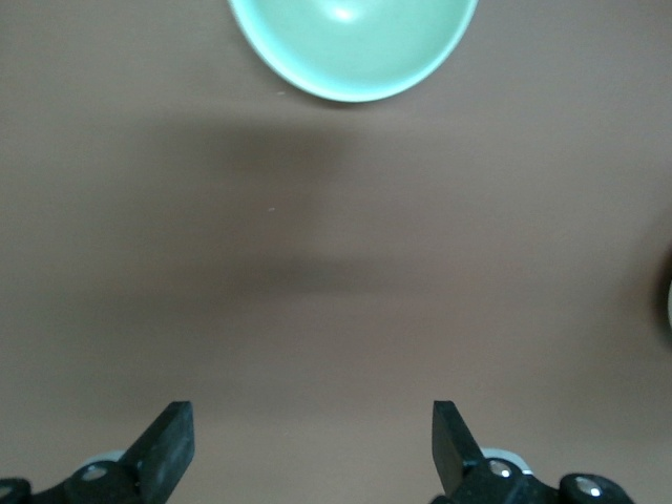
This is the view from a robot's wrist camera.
Operator: Where along the depth axis is the spot at pixel [383, 476], counting from the camera?
A: 42 centimetres B: 124 centimetres C: 72 centimetres
Robot: A
Operator: Estimate how far from the lens the spot at pixel [546, 187] is.
A: 32 centimetres B: 15 centimetres C: 3 centimetres D: 7 centimetres
Robot: A
Operator: i need the depth for the spot at pixel [635, 300]
A: 37 centimetres B: 17 centimetres
Robot: A
